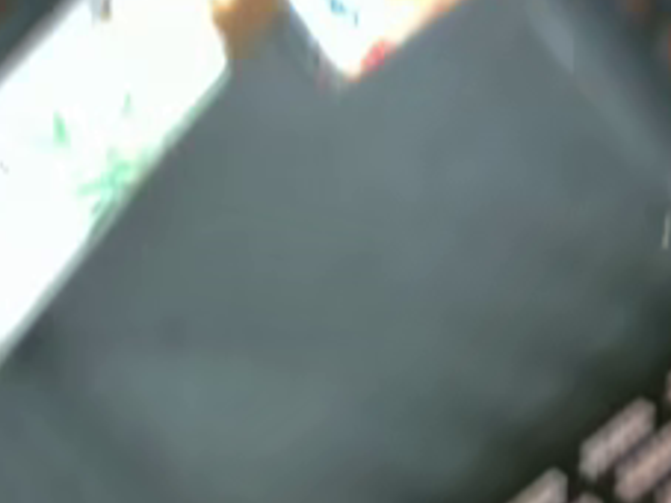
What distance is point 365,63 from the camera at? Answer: 32.6 centimetres
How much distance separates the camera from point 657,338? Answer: 35.1 centimetres
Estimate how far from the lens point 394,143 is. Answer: 33.9 centimetres
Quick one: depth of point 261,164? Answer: 33.0 centimetres
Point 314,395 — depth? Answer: 33.4 centimetres
